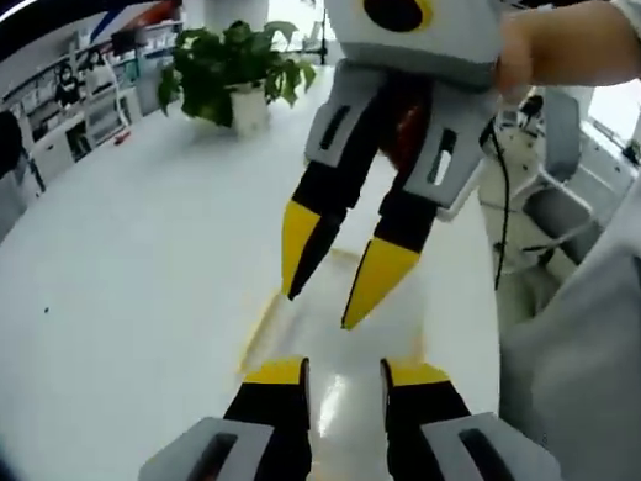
the spot at (306,238) distance from viewpoint: 13.0 centimetres
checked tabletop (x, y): checked tabletop not visible
depth of the white tabletop at (131,273): 28.4 centimetres
